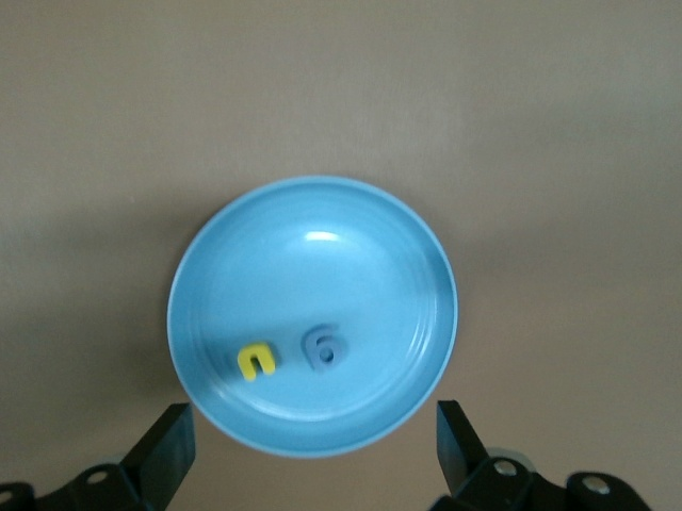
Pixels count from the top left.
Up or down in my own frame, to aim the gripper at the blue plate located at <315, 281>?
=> up
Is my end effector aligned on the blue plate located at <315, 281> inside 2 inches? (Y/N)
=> Y
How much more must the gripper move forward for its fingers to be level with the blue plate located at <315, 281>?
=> 13.5 centimeters
